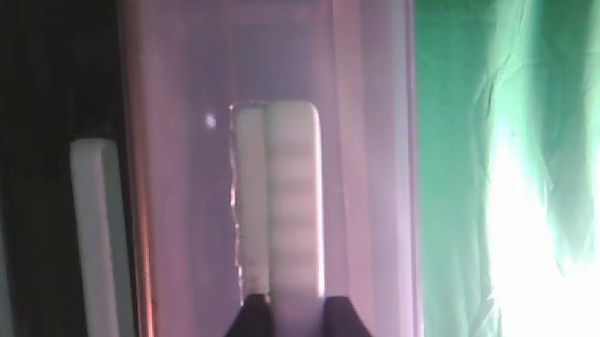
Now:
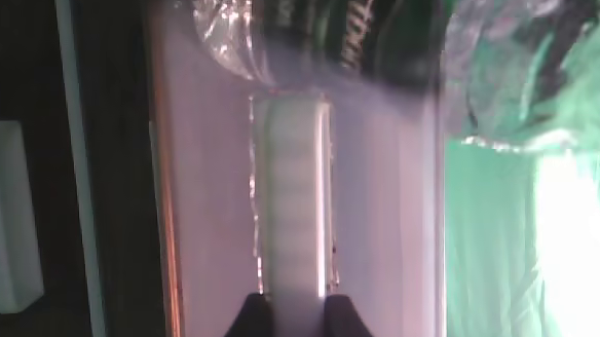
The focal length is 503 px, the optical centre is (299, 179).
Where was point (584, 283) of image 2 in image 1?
[539, 309]
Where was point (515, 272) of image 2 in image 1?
[471, 301]
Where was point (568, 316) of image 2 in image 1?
out of view
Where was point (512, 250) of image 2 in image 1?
[467, 277]
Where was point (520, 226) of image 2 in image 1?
[474, 253]
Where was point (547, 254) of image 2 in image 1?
[501, 280]
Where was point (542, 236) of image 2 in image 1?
[497, 263]
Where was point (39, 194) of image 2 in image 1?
out of view
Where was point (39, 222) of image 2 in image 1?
out of view
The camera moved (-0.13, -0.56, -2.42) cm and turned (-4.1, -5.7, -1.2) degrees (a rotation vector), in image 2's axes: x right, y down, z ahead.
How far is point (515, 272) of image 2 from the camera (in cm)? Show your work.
In image 1: (471, 301)
Lens distortion: small
Corrected for the turn = (471, 301) rotated by (4.1, 5.7, 1.2) degrees = (524, 272)
Shift in x = 524 - 515 = 9 px, too small to triangulate
Depth by eye ≈ 51.3 cm
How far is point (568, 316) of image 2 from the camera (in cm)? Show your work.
In image 1: out of view, so can't triangulate
Depth by eye ≈ 52.2 cm
